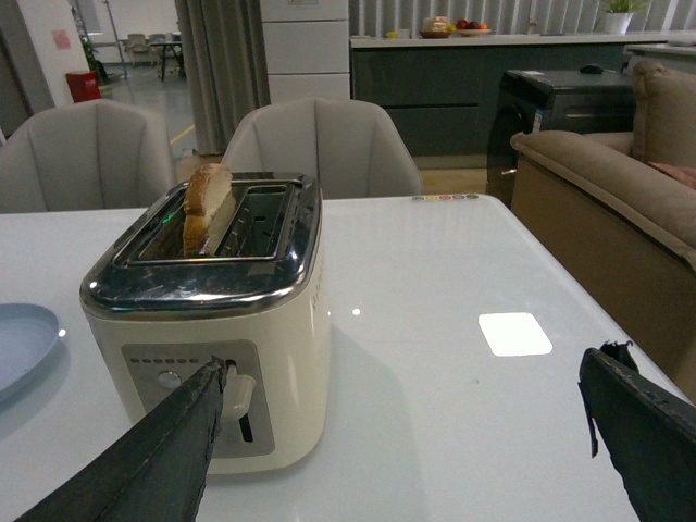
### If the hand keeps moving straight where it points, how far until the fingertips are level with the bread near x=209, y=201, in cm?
About 24.9 centimeters.

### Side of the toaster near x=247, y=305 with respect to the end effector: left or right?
Left.

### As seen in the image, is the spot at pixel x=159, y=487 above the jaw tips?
No.

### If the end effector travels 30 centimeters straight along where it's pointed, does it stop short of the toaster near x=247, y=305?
No.

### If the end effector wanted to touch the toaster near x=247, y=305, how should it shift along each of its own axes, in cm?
6.9 centimeters to the left; 8.0 centimeters down; 13.6 centimeters forward.

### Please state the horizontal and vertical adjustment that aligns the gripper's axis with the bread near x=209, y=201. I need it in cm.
12.1 centimeters to the left; 5.9 centimeters down.

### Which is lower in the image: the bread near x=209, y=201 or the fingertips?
The fingertips.

